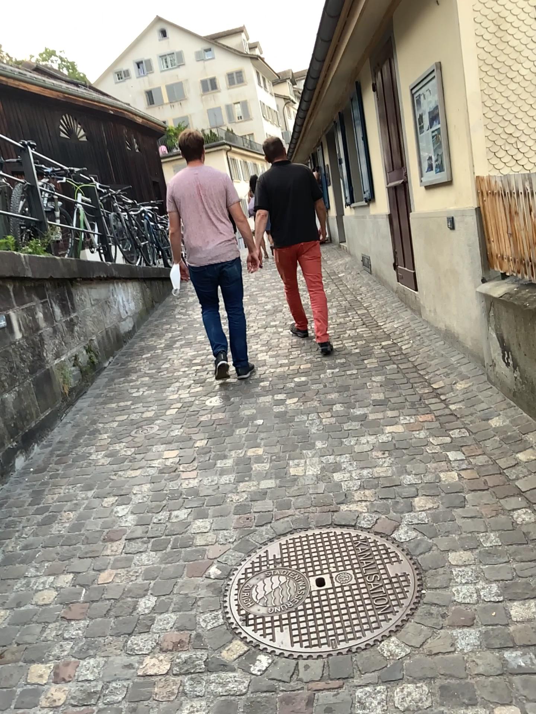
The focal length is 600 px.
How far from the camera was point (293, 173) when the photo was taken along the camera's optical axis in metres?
4.95

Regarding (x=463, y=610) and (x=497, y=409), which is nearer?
(x=463, y=610)

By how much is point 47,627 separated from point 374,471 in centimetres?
159

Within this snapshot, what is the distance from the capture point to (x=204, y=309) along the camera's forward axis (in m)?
4.60

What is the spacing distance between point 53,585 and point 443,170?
330 cm

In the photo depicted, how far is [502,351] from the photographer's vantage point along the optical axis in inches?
135

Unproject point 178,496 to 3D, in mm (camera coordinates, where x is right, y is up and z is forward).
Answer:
(-457, -716, 3012)

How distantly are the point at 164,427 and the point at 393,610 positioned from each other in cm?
227

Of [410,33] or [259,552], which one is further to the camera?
[410,33]

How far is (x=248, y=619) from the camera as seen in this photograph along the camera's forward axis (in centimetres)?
209

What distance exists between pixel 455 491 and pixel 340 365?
2.03 meters

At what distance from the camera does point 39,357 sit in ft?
14.1

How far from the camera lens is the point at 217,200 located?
4.41 meters

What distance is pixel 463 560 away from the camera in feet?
7.22

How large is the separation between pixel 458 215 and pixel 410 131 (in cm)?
124

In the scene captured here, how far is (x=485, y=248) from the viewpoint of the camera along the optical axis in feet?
11.2

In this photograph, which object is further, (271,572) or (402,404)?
(402,404)

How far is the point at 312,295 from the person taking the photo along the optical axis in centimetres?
491

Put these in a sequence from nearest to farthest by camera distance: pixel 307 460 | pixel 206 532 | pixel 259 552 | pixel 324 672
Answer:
pixel 324 672
pixel 259 552
pixel 206 532
pixel 307 460

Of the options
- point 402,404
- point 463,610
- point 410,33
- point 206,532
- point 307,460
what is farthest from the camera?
point 410,33

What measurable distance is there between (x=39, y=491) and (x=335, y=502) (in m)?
1.69

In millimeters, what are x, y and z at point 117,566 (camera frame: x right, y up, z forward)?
(-641, -893, 2516)

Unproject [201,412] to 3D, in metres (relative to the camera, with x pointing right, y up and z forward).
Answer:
(-0.47, -0.40, 4.10)
